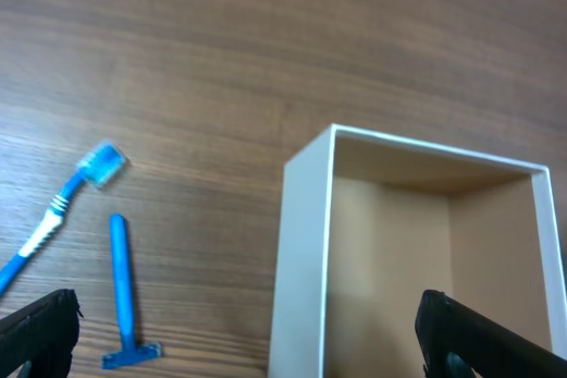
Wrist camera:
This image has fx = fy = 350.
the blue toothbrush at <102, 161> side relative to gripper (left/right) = left
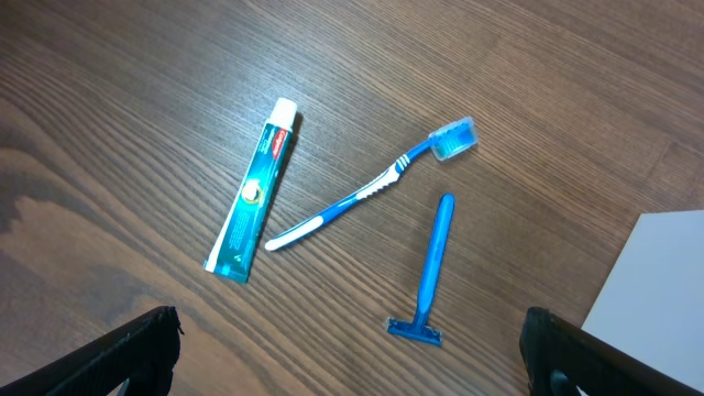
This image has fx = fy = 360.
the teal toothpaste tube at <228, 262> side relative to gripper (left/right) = left
